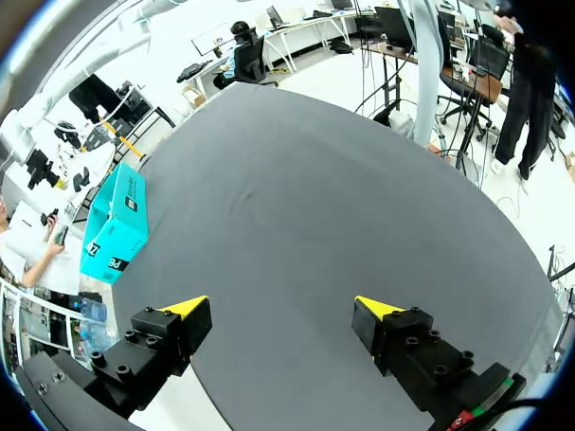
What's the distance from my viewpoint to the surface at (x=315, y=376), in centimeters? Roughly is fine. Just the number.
23

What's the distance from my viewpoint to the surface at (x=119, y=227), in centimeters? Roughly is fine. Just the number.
42

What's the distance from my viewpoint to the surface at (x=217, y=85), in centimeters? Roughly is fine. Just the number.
218

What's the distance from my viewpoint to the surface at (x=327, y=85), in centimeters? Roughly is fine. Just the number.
203

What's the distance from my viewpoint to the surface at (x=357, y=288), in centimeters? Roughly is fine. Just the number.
28

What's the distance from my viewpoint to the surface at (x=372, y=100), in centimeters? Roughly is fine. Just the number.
159

